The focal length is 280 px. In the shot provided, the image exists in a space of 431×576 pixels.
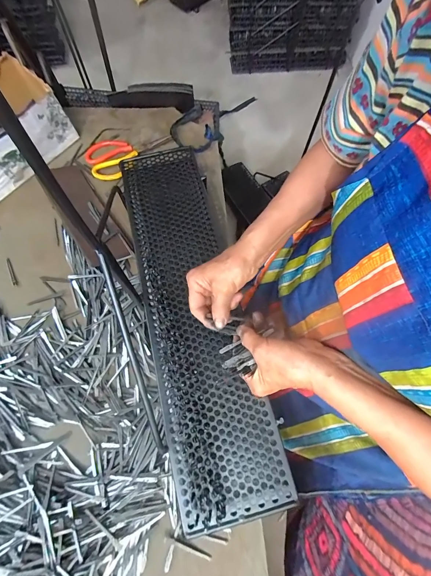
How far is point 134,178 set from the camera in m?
0.527

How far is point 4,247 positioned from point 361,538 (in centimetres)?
75.0

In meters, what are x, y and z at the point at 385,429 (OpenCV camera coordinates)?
(0.156, 0.130, 0.259)

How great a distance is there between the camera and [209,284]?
0.359m

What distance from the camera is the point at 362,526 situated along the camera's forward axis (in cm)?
35.7

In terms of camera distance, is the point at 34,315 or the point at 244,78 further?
the point at 244,78

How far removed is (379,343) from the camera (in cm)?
25.7

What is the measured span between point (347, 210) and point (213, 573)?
0.475 m

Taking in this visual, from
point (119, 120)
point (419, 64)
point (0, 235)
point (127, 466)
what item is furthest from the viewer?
point (119, 120)

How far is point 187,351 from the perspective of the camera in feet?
1.325

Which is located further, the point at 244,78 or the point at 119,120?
the point at 244,78

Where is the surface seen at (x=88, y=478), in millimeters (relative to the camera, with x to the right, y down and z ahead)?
(-180, 270, 399)

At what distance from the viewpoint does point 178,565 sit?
37.0 centimetres

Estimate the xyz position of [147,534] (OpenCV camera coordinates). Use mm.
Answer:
(-93, 335, 383)

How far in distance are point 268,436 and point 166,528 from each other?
193 mm

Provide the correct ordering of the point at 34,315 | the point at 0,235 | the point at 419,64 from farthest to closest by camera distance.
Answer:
the point at 0,235 > the point at 34,315 > the point at 419,64

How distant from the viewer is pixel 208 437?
36.6 centimetres

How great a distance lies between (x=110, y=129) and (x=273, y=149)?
89.7 cm

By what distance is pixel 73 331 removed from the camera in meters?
0.485

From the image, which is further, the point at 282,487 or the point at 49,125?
the point at 49,125

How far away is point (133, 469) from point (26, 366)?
243 mm

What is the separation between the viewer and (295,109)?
138.9 cm

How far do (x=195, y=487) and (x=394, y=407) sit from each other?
0.247 meters
